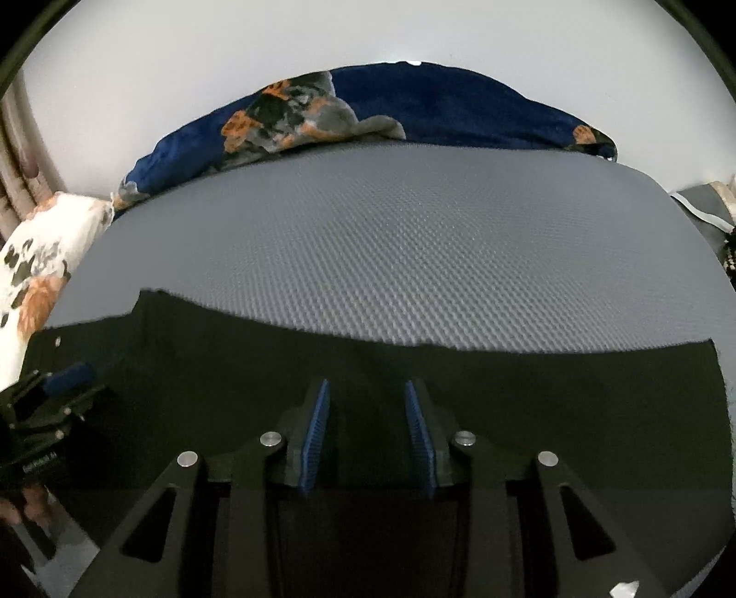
I'm checking: the spot at (439, 181) further than 12 cm from the camera?
=> yes
which is deeper the grey textured mat located at (391, 230) or the spot at (445, 289)
=> Farther: the grey textured mat located at (391, 230)
Distance of the spot at (371, 367) from the lens?
=> About 15.6 cm from the camera.
